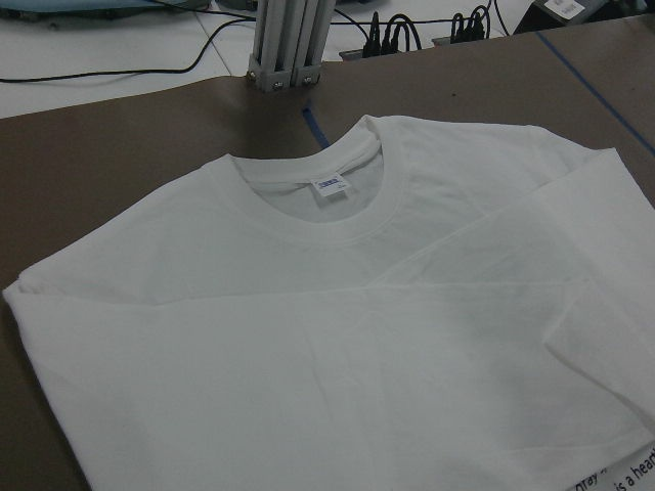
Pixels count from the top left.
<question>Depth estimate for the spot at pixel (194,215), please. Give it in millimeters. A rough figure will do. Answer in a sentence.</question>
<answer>The camera sees the spot at pixel (194,215) at a depth of 378 mm.</answer>
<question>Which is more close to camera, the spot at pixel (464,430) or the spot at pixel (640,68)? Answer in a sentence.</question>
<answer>In this photo, of the spot at pixel (464,430) and the spot at pixel (640,68), the one closer to the camera is the spot at pixel (464,430).</answer>
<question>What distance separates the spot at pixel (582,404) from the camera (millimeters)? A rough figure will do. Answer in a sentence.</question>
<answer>In camera coordinates, the spot at pixel (582,404) has a depth of 364 mm.</answer>
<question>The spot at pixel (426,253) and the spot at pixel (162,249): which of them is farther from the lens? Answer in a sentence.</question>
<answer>When the spot at pixel (426,253) and the spot at pixel (162,249) are compared by camera distance, the farther is the spot at pixel (426,253).</answer>
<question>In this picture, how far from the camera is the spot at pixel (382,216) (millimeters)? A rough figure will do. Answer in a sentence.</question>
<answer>From the lens, the spot at pixel (382,216) is about 423 mm away.</answer>
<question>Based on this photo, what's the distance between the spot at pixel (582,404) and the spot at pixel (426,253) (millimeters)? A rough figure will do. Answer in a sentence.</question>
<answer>The straight-line distance between the spot at pixel (582,404) and the spot at pixel (426,253) is 167 mm.</answer>
